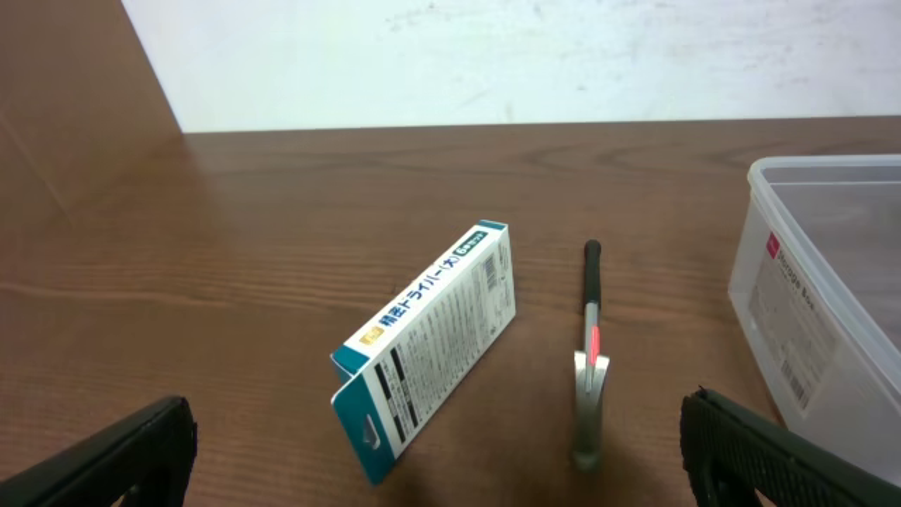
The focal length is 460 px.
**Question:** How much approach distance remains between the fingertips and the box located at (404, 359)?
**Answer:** Roughly 11.2 cm.

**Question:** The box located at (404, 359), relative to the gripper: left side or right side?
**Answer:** The answer is left.

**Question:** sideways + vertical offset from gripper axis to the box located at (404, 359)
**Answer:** Move 2.4 cm left and 7.7 cm down.

